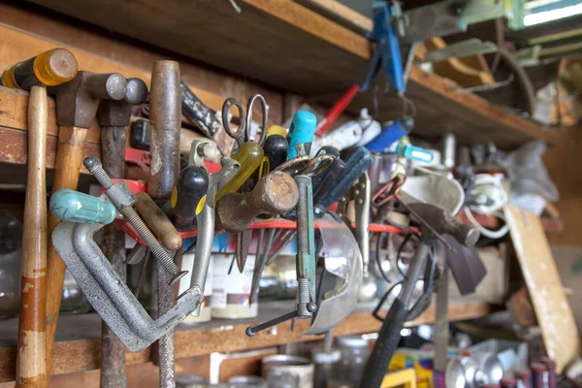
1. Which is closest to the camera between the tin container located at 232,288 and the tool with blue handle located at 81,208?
the tool with blue handle
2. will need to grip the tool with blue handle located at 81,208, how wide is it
approx. 2.6 centimeters
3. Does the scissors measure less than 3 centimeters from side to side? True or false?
false
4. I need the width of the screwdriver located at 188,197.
approx. 3.6 centimeters
